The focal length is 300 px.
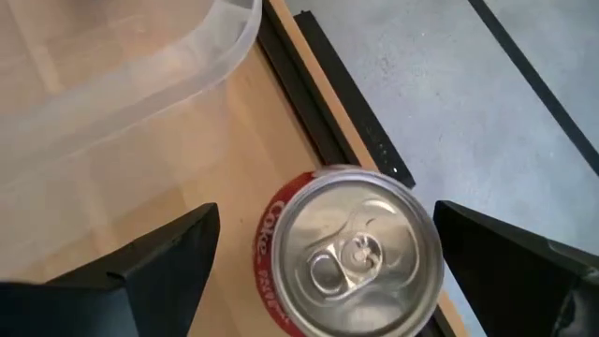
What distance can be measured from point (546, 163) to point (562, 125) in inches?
7.47

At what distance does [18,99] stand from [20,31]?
0.06 meters

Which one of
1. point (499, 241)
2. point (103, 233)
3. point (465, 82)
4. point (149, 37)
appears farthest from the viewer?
point (465, 82)

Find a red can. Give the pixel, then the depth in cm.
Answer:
(348, 252), 9.3 cm

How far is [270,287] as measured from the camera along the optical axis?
0.09 meters

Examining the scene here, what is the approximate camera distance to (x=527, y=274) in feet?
0.23

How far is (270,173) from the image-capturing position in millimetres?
226

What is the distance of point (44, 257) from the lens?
19.7cm

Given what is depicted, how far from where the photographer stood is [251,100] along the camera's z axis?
0.24m

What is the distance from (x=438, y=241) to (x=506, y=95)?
1444 mm

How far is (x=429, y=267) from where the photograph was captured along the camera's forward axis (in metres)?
0.09

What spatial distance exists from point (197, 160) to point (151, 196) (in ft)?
0.13

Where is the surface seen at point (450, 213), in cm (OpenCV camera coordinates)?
(5.0, 1.5, 9.8)

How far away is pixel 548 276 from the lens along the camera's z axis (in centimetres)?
6.4

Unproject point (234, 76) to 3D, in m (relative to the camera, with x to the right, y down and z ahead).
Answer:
(-0.051, -0.074, 0.243)

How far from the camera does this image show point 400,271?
9.2cm

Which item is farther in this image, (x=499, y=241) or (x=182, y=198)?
(x=182, y=198)

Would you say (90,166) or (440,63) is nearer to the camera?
(90,166)
